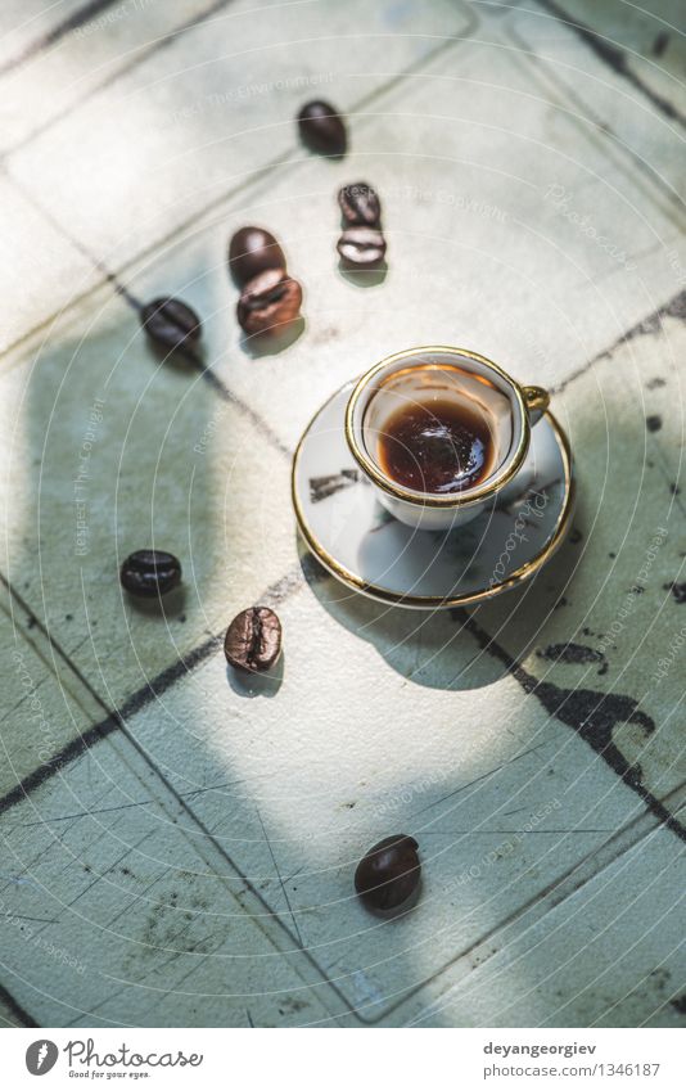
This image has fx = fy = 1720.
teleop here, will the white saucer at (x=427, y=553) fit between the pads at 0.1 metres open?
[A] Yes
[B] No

[A] Yes

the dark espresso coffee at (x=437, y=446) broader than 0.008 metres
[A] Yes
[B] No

[A] Yes

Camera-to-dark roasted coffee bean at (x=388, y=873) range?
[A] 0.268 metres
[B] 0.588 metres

[A] 0.268 metres

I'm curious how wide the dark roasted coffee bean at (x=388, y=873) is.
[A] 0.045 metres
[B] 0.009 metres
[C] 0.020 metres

[B] 0.009 metres

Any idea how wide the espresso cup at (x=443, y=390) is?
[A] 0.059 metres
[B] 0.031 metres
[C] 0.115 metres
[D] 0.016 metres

[B] 0.031 metres

